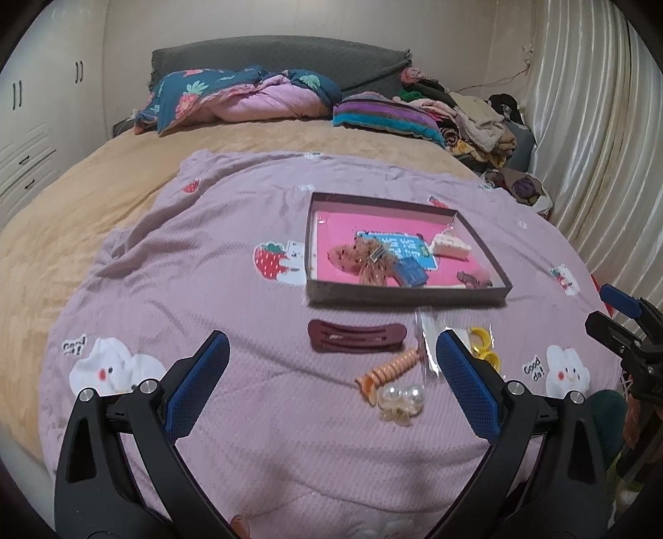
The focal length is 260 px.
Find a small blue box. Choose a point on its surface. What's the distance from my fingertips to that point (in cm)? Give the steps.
Where the fingertips would meet: pixel (330, 330), depth ≈ 13.1 cm
Small blue box: pixel (408, 272), depth ≈ 32.2 cm
Forward = object depth - fingertip depth = 32.2 - 13.1 = 19.1 cm
Right of the fingertips ≈ 10.1 cm
Down from the fingertips ≈ -2.5 cm
Straight-line distance = √(forward² + right² + down²) = √(19.1² + 10.1² + (-2.5)²) = 21.8 cm
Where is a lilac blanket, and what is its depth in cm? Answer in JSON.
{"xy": [286, 448], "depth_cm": 17.6}
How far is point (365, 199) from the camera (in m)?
0.461
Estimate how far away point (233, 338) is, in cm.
24.6
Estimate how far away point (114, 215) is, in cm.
40.6
